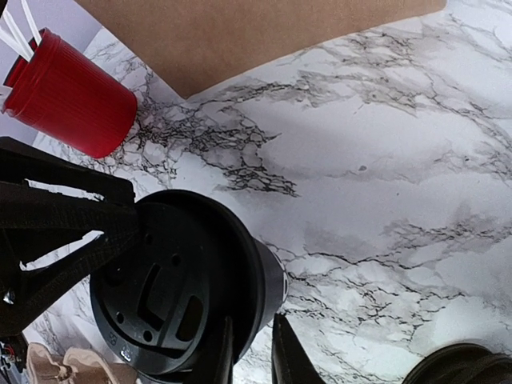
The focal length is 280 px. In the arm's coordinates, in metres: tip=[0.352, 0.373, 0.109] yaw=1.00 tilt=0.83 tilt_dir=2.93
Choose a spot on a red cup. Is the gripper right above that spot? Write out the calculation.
Red cup: pixel (62, 95)
Spot straight below the gripper: (253, 329)
Gap right in the image ≈ -0.209 m
Gap up in the image ≈ 0.184 m
Image right, in the arm's axes = (cos(yaw), sin(yaw)) = (cos(1.00), sin(1.00)) = (0.540, 0.841)
Image up, in the arm's axes = (-sin(yaw), cos(yaw)) = (-0.841, 0.540)
Move = gap right × image right + gap up × image up = -0.209 × (0.540, 0.841) + 0.184 × (-0.841, 0.540) = (-0.268, -0.076) m
Goal = tip + move = (0.352, 0.373) + (-0.268, -0.076) = (0.084, 0.297) m
Distance to move = √((-0.268)² + (-0.076)²) = 0.279 m
Lined up (within 0.02 m)? 0.279 ≥ 0.02, so no
